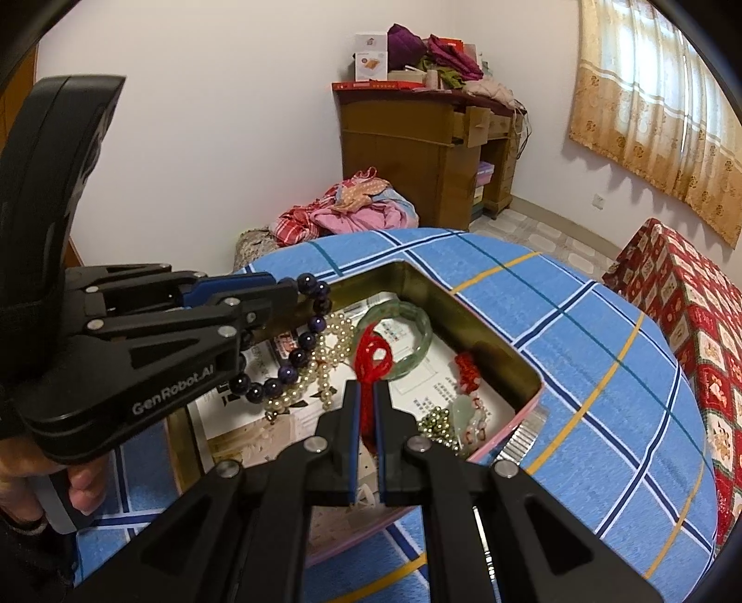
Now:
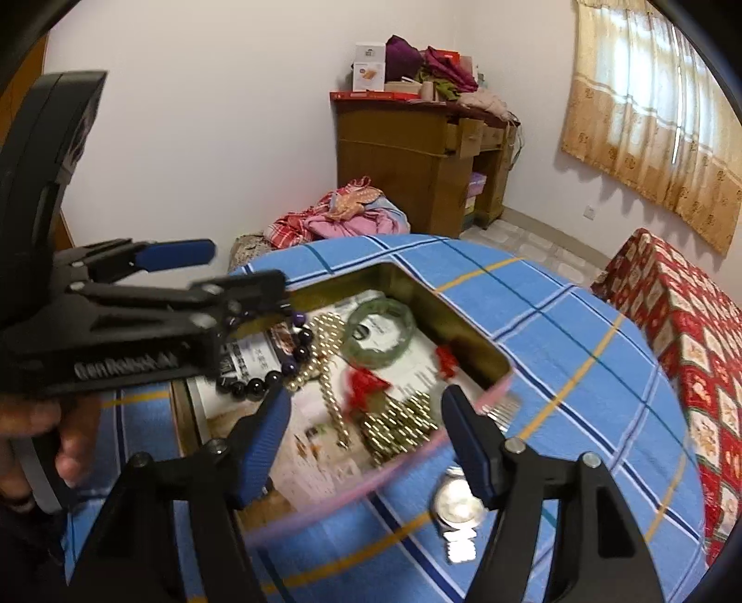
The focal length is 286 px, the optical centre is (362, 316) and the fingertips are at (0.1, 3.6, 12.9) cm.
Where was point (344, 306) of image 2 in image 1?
[355, 310]
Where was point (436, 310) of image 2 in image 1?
[454, 313]
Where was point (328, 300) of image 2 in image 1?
[337, 304]
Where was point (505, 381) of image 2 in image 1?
[536, 395]
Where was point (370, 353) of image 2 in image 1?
[383, 363]
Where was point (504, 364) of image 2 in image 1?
[532, 375]
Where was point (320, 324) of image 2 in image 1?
[327, 330]
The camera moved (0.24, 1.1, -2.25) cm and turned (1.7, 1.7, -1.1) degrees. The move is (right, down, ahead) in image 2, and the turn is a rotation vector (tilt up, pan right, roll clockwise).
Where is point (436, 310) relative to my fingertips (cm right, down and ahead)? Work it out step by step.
Match in image 1: (454, 313)
Lens distortion: too large to triangulate
Estimated depth ≈ 21.8 cm
Right of the camera ≈ 5.8 cm
Down from the camera ≈ -0.5 cm
From the fingertips = (right, down, depth) - fingertips = (5.8, -0.5, 21.8) - (0.1, 3.6, 12.9) = (5.7, -4.1, 8.9) cm
Is that point where the fingertips would close? no
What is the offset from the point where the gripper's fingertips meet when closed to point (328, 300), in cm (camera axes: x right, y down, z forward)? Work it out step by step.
Match in image 1: (337, 304)
Lens distortion: small
With the camera's turn undone = (337, 304) rotated by (-1.7, -1.7, 1.1) degrees = (329, 312)
Parallax in y = 312 - 300 = 12 px
Pixels from centre = 312 - 316 = -4 px
Depth = (focal length * move down - pixels from centre * move ahead) / parallax = (286 * 1.1 - (-4) * (-2.25)) / 12 = (314.6 - 9) / 12 = 305.6 / 12 = 25.5 cm
Right of the camera = (x - centre x) * depth / focal length = (328 - 362) * 25.5 / 286 = -3.0 cm
Down from the camera = (y - centre y) * depth / focal length = (300 - 316) * 25.5 / 286 = -1.4 cm
From the fingertips = (right, down, depth) - fingertips = (-3.0, -1.4, 25.5) - (0.1, 3.6, 12.9) = (-3.1, -5.0, 12.6) cm
Is that point where the fingertips would close? no
